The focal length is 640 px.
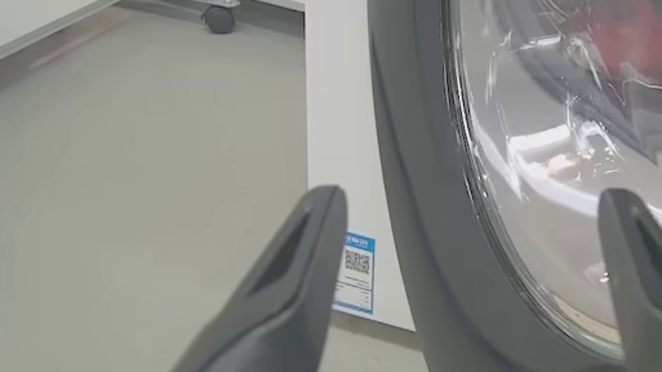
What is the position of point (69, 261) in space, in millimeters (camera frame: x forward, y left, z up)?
(728, 256, -72)

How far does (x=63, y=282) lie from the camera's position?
709mm

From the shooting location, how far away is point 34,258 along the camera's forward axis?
72.8 centimetres

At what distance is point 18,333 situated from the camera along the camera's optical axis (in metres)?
0.659

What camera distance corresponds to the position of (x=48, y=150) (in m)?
0.866

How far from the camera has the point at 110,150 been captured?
34.43 inches

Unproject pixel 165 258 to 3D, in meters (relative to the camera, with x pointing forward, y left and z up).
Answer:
(0.738, 0.166, -0.073)

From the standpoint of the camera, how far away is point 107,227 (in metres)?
0.768

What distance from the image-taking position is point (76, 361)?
63.8 cm

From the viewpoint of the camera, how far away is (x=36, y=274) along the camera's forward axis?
0.713m

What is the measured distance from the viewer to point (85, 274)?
0.717 meters
